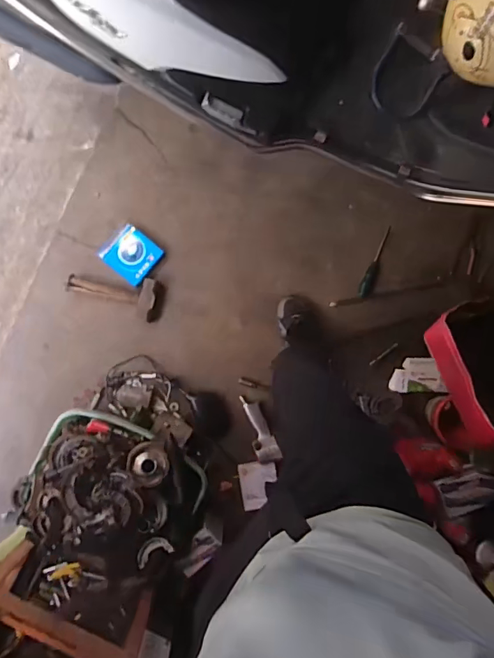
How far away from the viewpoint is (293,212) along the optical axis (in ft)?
4.548

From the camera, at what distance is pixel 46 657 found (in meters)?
0.966

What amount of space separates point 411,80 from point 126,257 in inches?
35.20

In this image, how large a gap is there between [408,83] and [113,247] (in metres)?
0.904

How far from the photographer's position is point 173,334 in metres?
1.407

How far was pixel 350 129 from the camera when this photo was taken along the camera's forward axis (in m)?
1.096

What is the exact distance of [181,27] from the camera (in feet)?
2.807

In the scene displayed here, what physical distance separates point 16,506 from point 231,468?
59.7 centimetres

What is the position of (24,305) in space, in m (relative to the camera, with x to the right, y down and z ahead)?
(-0.674, -0.073, 1.380)

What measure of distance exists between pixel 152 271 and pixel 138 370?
30.5 cm

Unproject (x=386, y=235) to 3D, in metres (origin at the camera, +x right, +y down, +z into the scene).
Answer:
(0.441, -0.296, 1.439)

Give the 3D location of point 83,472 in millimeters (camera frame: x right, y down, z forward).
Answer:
(-389, 343, 1086)

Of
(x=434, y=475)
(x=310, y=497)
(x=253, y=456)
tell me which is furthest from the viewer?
(x=253, y=456)

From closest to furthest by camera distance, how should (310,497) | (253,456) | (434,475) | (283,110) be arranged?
(310,497), (283,110), (434,475), (253,456)

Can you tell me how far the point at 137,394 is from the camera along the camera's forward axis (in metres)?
1.386

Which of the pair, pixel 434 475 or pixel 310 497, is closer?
pixel 310 497

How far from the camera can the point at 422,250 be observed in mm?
1445

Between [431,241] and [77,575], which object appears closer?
[77,575]

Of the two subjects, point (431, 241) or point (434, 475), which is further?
point (431, 241)

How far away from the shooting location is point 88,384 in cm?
139.6

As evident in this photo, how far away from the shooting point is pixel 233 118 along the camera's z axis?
997 mm

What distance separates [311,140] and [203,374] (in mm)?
739

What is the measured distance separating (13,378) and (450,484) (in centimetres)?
130.6
